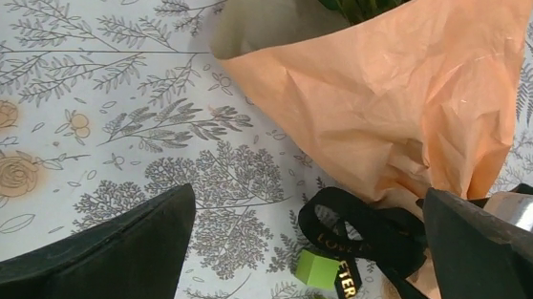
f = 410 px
fingertip-to-paper seen at (x=388, y=91) distance - 14 cm.
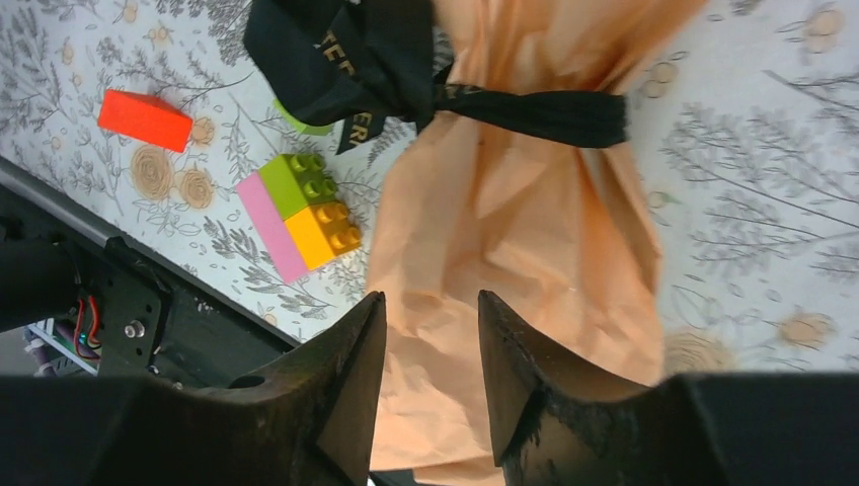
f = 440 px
fingertip-to-ribbon distance - 9 cm.
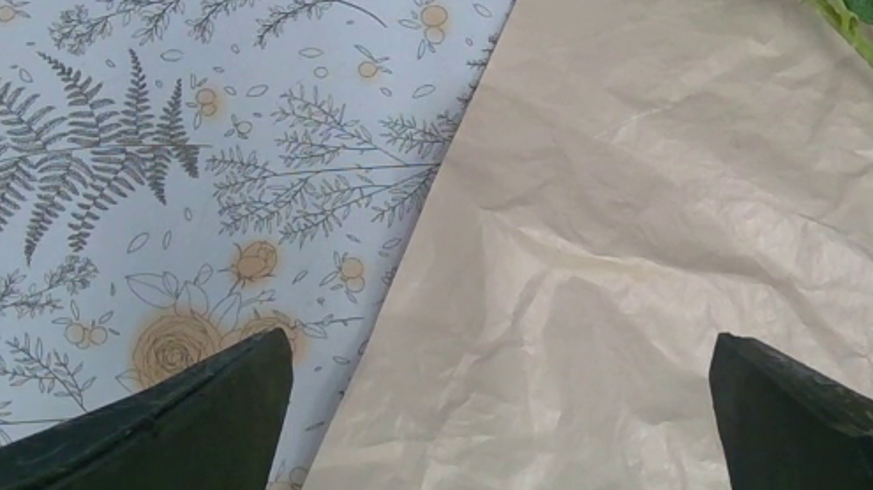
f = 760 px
fingertip-to-paper seen at (x=695, y=187) distance - 24 cm.
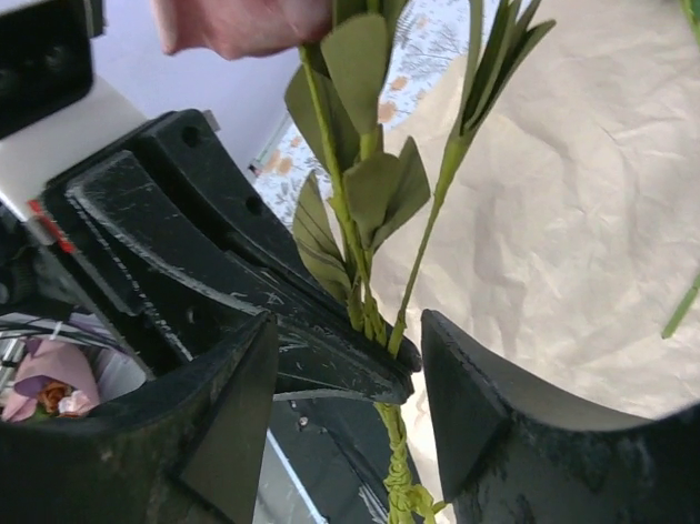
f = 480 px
fingertip-to-paper seen at (x=593, y=202) distance - 31 cm.
